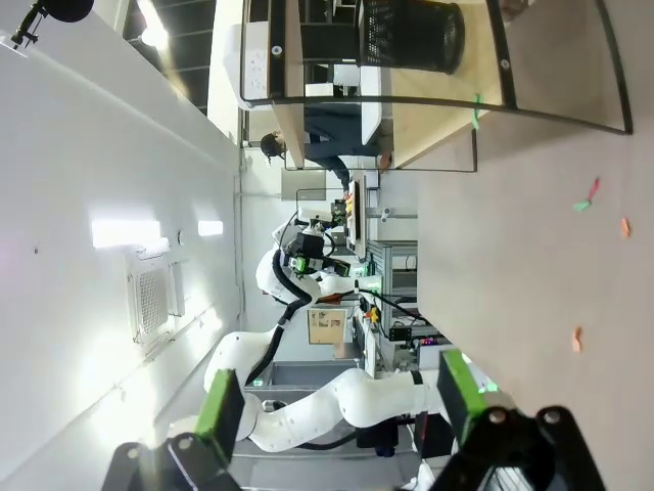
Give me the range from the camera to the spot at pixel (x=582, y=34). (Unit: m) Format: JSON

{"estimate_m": 0.29}

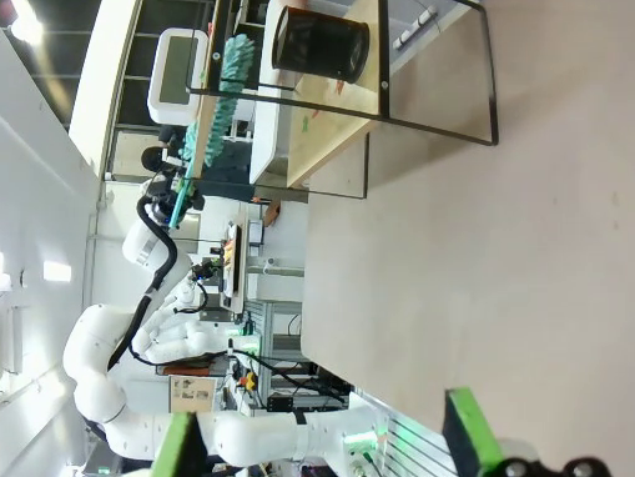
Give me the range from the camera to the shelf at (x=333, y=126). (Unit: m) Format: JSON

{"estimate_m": 0.59}

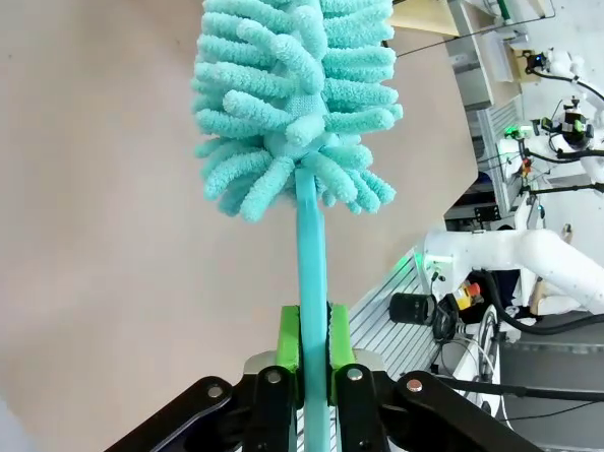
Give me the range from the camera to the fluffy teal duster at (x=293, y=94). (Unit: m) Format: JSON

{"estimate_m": 0.11}

